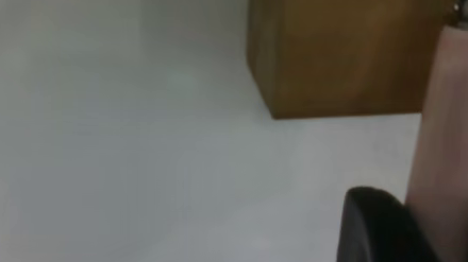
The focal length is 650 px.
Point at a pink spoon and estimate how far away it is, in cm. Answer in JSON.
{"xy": [454, 135], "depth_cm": 10.9}
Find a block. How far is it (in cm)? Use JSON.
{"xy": [348, 18], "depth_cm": 11.2}
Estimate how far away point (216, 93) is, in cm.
14.9
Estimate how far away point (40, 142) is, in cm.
15.5
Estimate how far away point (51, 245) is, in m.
0.167
